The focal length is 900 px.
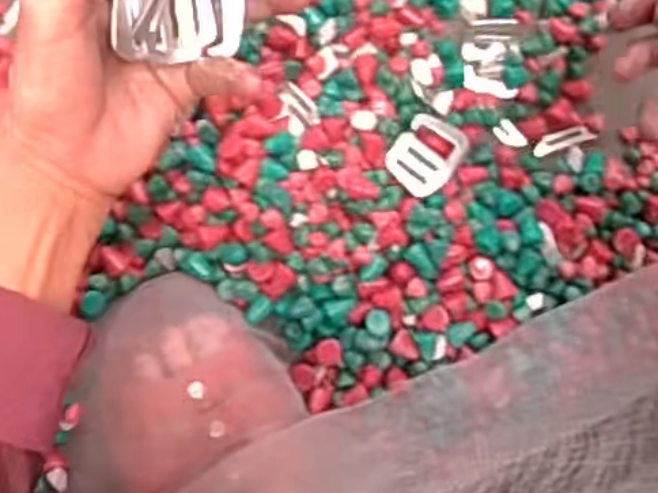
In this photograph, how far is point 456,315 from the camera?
1.664 ft

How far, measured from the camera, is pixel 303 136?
48.6cm

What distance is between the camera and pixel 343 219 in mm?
492

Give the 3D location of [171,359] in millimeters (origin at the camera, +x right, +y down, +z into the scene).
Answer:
(-84, 58, 498)

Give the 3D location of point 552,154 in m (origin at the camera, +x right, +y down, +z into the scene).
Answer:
(0.129, -0.054, 0.520)

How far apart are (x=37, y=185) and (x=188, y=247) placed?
0.173m

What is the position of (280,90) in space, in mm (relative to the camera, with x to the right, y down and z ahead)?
(-27, -87, 495)

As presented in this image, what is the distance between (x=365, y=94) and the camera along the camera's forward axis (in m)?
0.498

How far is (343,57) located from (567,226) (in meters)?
0.155

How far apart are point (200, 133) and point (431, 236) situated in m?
0.138

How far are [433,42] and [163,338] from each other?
22.2 centimetres

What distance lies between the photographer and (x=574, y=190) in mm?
510

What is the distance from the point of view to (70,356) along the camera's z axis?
35.8 cm

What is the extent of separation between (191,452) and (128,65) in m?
0.225

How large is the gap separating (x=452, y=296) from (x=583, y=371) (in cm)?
8.4

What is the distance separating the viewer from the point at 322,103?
1.628ft

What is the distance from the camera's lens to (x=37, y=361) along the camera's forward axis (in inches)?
13.70

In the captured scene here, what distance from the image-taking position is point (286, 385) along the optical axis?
1.672ft
